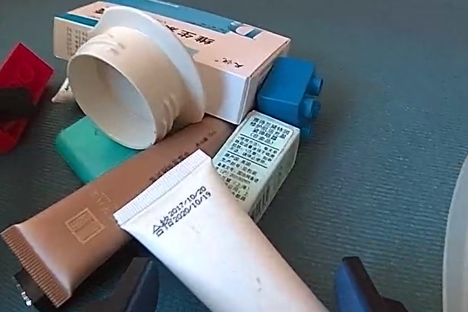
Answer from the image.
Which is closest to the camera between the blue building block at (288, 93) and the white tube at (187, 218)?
white tube
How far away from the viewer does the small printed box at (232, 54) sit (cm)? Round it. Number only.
17
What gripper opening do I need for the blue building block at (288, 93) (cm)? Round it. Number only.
3
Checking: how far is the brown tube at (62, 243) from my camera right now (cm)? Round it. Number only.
11
